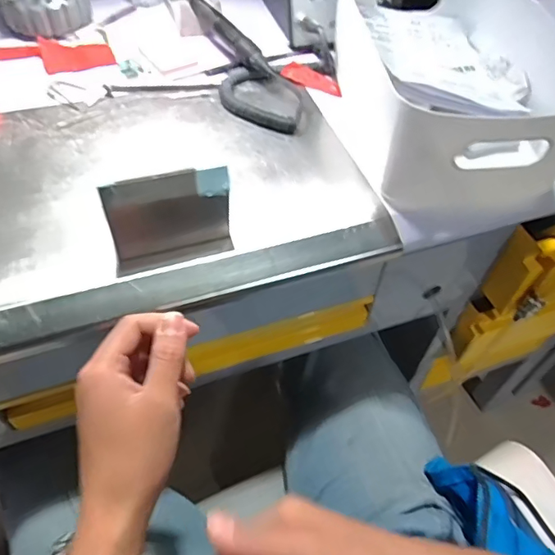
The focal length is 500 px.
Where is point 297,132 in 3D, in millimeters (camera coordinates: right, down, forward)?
(22, -160, 547)

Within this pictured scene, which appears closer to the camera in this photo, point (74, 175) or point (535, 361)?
point (74, 175)

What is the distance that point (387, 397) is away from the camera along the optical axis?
0.63 meters

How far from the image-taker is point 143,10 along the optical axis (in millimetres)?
710

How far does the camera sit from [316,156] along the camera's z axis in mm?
530

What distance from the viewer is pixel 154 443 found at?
0.987 feet

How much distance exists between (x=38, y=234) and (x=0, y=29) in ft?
1.24

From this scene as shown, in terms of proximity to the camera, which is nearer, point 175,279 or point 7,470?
point 175,279

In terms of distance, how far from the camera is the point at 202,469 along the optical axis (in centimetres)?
108.0

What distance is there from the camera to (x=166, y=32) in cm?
67.4

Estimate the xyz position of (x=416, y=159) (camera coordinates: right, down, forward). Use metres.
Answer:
(0.117, -0.099, 0.415)

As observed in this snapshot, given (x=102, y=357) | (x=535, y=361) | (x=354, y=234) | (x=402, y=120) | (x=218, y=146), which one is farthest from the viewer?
(x=535, y=361)

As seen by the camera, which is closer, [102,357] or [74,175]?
[102,357]

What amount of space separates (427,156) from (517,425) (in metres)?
1.09

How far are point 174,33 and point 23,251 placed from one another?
1.309 ft

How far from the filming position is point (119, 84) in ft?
1.93

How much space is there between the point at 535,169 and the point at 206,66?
40.2cm

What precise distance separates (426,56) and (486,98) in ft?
0.37

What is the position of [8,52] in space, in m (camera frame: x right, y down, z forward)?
(-0.329, -0.276, 0.620)

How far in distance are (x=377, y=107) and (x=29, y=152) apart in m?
0.36

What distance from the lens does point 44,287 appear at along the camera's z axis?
0.41 m

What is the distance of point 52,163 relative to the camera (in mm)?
502

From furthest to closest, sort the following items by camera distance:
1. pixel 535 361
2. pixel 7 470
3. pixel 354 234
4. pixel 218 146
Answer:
pixel 535 361
pixel 7 470
pixel 218 146
pixel 354 234
